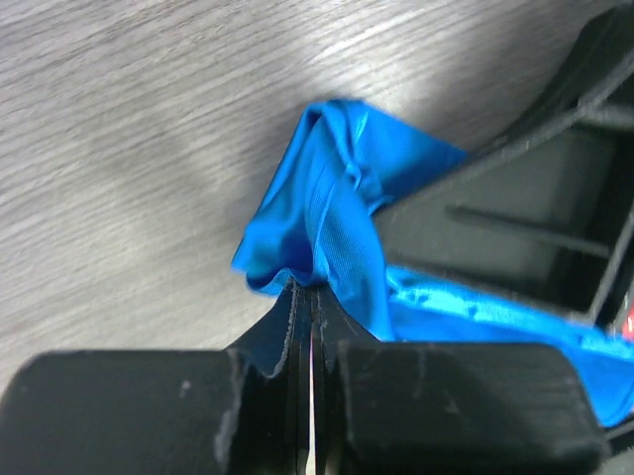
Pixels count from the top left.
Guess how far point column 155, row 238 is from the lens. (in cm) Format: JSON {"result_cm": 15.6}
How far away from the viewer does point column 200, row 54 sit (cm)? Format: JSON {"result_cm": 13.4}
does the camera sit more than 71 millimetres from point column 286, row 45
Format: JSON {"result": true}
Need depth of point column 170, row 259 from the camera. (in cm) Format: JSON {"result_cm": 16.0}
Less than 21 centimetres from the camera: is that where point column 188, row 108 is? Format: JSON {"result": true}
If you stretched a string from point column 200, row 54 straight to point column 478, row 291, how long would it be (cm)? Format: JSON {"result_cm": 12.6}
